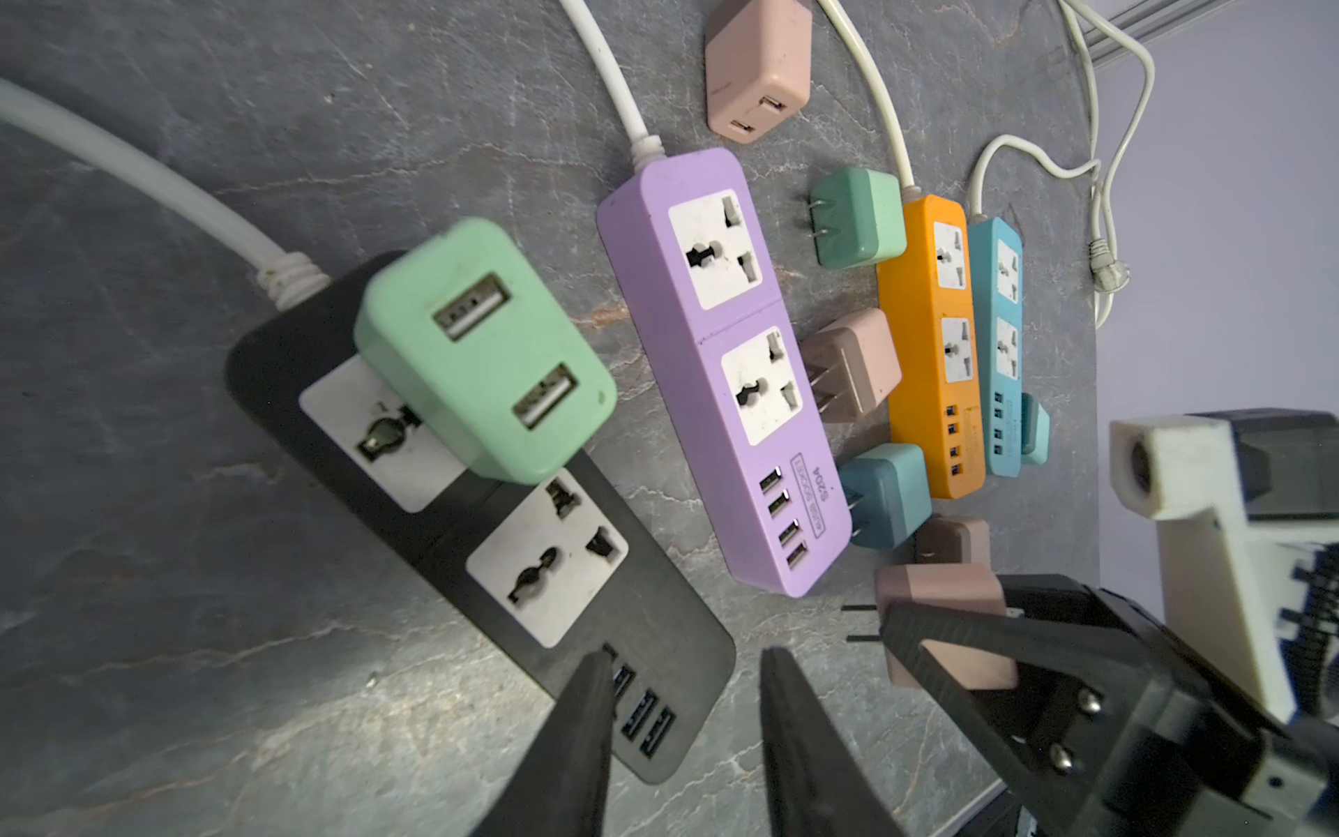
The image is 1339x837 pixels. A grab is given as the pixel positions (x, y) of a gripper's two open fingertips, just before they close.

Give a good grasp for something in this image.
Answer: [[817, 149], [870, 296]]

